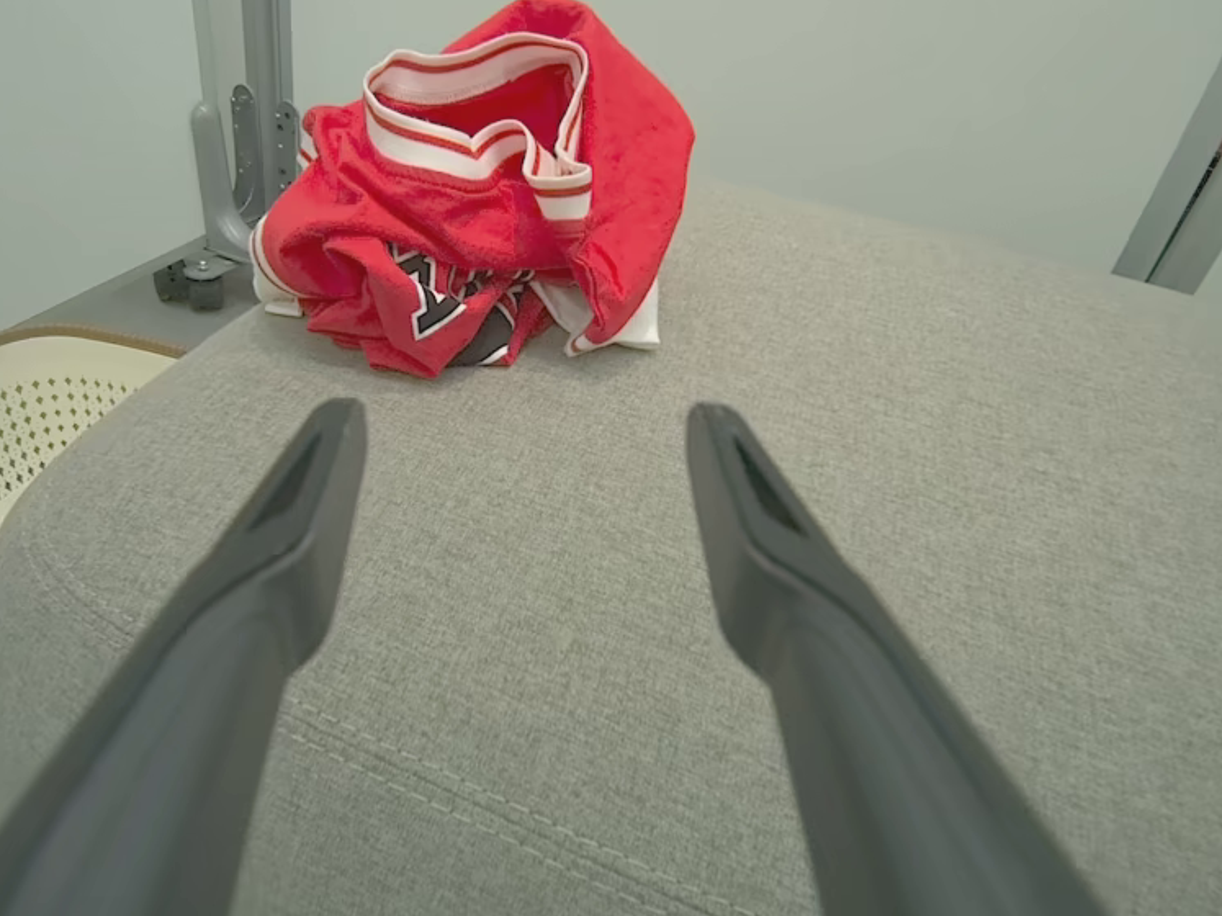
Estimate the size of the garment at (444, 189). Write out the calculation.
Physical size ~ 17.3 cm
Opposite edges: (269, 212), (688, 158)
Size in pixels = sqrt((688 - 269)**2 + (212 - 158)**2) = 422 px
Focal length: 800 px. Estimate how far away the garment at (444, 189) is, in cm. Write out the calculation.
Depth = focal length * physical size / size in pixels = 800 * 17.3 / 422 = 32.8 cm
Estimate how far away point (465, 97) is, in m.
0.351
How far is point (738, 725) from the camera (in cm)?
22.2
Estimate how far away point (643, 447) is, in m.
0.297
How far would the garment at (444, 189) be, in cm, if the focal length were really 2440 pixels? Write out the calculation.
Depth = focal length * physical size / size in pixels = 2440 * 17.3 / 422 = 100.0 cm
